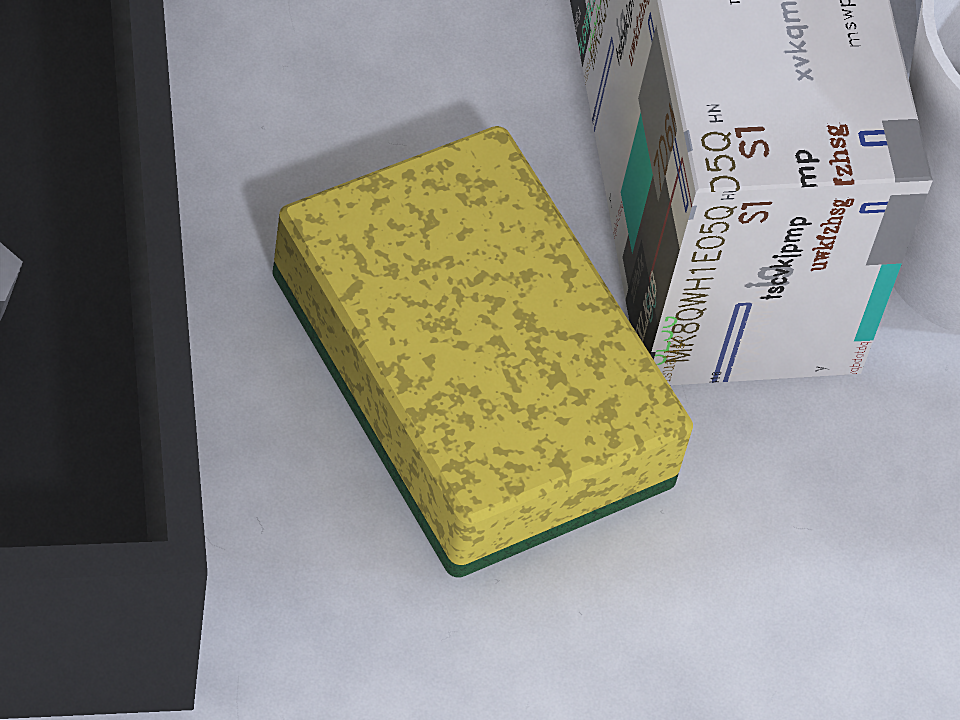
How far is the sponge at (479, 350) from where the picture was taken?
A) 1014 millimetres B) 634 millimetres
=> A) 1014 millimetres
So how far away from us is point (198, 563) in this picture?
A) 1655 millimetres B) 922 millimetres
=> B) 922 millimetres
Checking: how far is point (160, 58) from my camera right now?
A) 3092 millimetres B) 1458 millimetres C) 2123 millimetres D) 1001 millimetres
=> D) 1001 millimetres
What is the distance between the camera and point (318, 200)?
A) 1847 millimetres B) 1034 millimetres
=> B) 1034 millimetres
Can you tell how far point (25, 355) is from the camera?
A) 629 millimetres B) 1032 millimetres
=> B) 1032 millimetres
